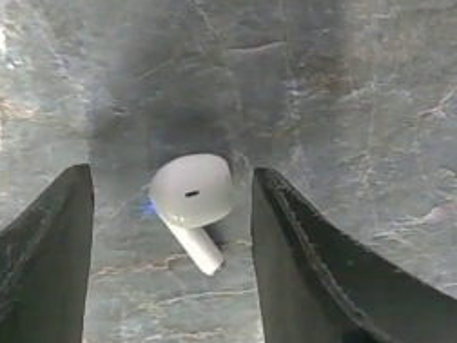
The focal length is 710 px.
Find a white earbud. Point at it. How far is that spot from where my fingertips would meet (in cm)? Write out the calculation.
Where the fingertips would meet: pixel (172, 184), depth ≈ 14.9 cm
White earbud: pixel (191, 191), depth ≈ 14.8 cm
Forward = object depth - fingertip depth = 14.8 - 14.9 = -0.1 cm
Right of the fingertips ≈ 0.4 cm
Down from the fingertips ≈ 0.1 cm
Total distance = √(forward² + right² + down²) = √((-0.1)² + 0.4² + 0.1²) = 0.4 cm
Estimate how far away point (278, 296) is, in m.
0.107
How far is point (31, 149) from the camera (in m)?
0.157
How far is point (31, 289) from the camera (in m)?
0.087
